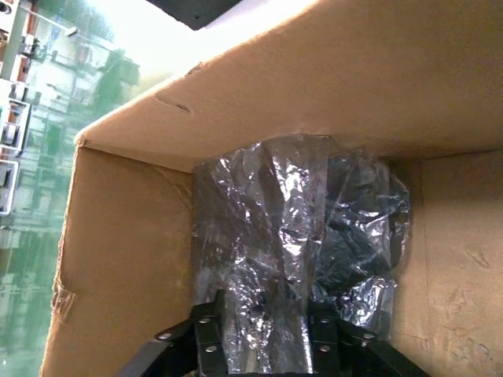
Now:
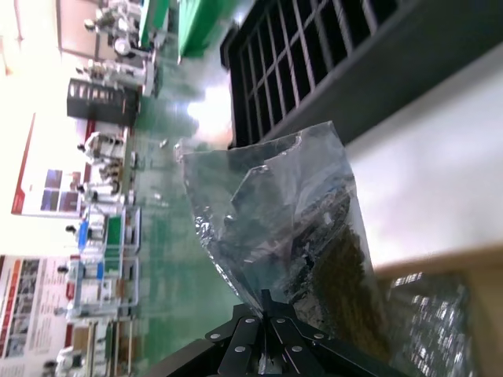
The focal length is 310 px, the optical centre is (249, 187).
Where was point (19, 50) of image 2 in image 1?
out of view
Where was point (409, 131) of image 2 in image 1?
out of view
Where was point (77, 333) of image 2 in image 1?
out of view
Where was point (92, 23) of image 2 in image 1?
out of view
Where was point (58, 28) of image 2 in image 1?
out of view
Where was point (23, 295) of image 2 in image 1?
out of view
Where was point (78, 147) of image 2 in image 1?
out of view
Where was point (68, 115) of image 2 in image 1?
out of view
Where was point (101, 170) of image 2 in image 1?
out of view
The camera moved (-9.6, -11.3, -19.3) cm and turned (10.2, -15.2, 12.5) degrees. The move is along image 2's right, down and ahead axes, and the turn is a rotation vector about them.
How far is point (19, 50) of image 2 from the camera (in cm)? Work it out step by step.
Match in image 1: out of view, so can't triangulate
Estimated depth ≈ 643.6 cm
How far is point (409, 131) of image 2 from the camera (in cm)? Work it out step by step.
Match in image 1: out of view, so can't triangulate
Estimated depth ≈ 45.0 cm
